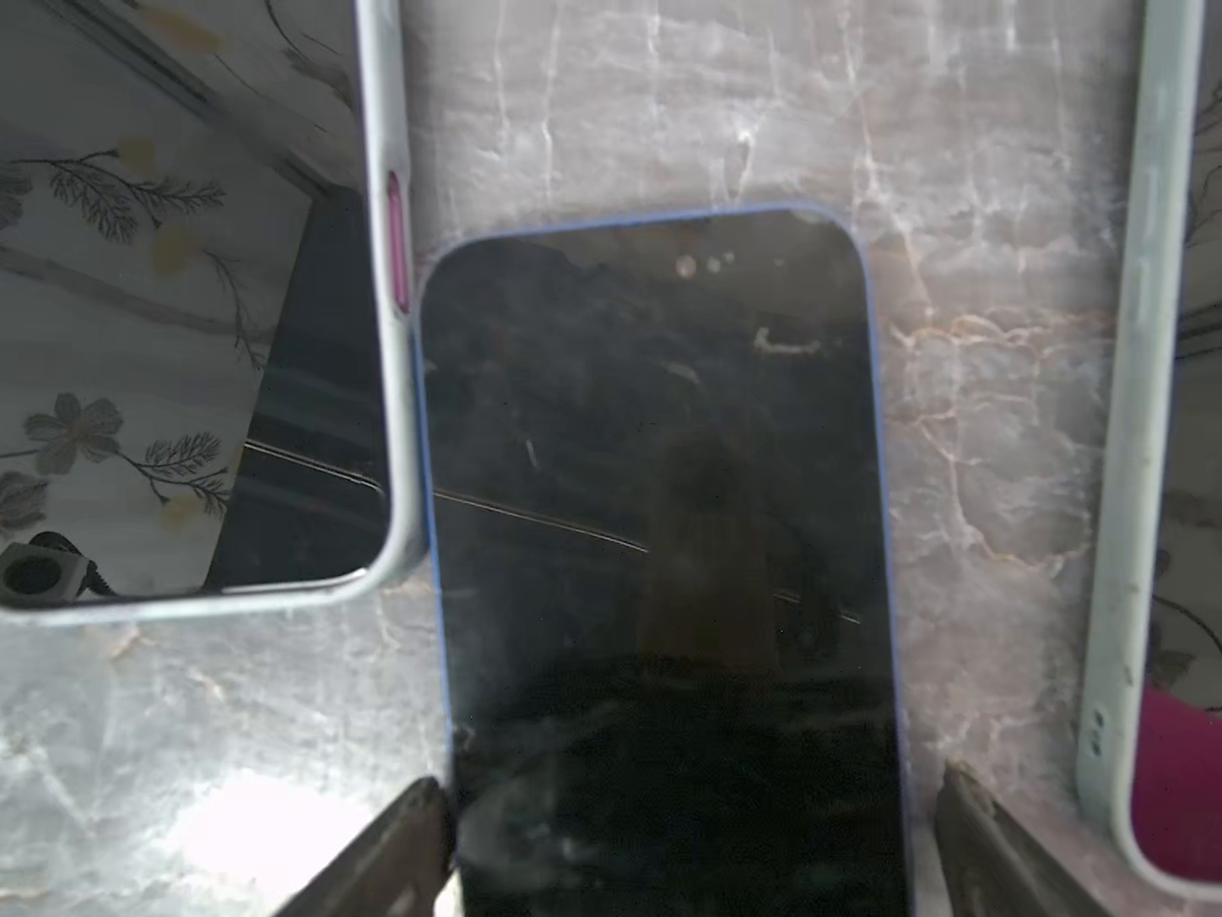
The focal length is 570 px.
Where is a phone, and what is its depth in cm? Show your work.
Pixel: (651, 420)
Edges: (443, 634), (888, 605)
Apparent size = √((888 − 443)² + (634 − 605)²) = 446 px
Real size ≈ 7.0 cm
Distance from the camera = focal length × real size / apparent size = 570 × 7.0 / 446 = 8.9 cm
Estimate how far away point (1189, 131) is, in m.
0.088
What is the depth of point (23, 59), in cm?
8.9
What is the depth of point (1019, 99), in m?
0.099
